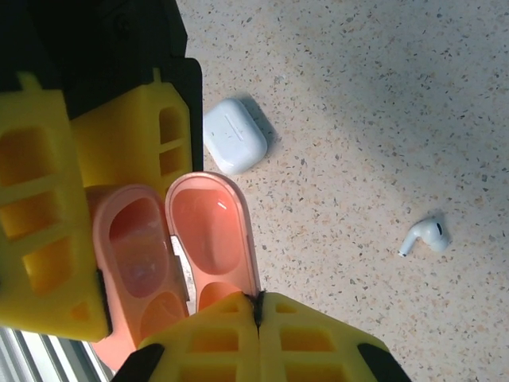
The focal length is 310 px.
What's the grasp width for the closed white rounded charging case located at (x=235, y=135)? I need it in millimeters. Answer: About 43 mm.
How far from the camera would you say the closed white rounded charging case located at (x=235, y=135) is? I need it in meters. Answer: 0.243 m, roughly.
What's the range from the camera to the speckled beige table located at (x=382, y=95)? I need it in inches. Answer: Around 9.1 in.
